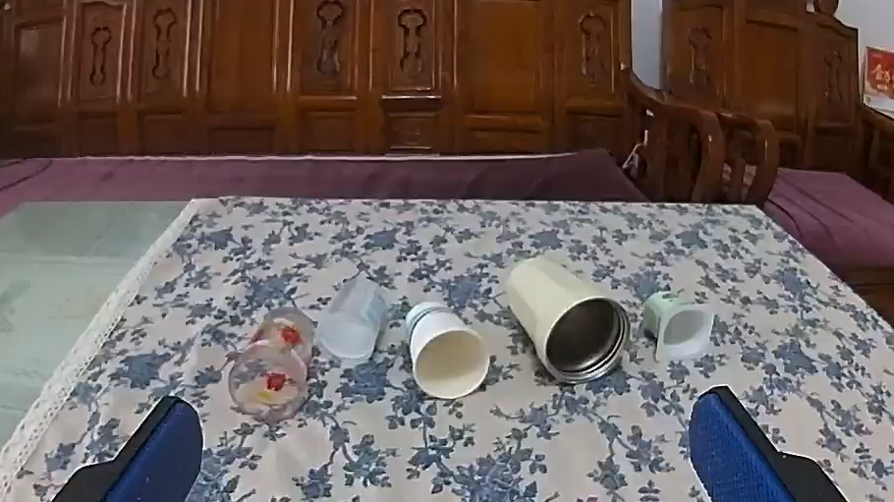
- breadth of the white paper cup at pixel (451, 359): 2.6 in
- the white paper cup at pixel (451, 359) depth value: 20.9 in
